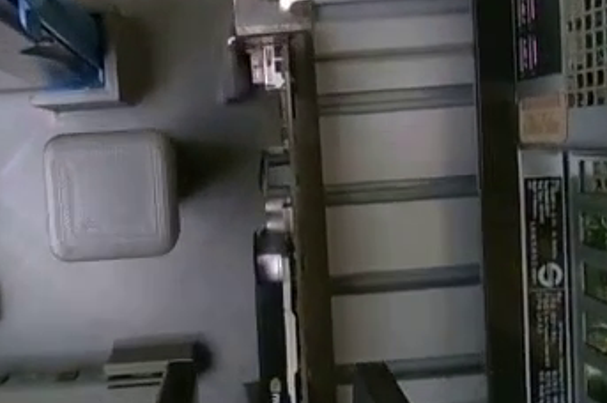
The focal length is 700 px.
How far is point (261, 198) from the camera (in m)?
0.30
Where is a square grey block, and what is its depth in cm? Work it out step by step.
Location: (110, 179)
Edges: (48, 200), (175, 191)
Span in the image = sqrt((175 - 48)**2 + (200 - 191)**2) = 127 px
Physical span ~ 2.9 cm
Distance from the camera = focal length * physical span / span in the image = 700 * 2.9 / 127 = 16.0 cm
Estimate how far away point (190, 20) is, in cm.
29.6
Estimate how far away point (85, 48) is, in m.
0.24
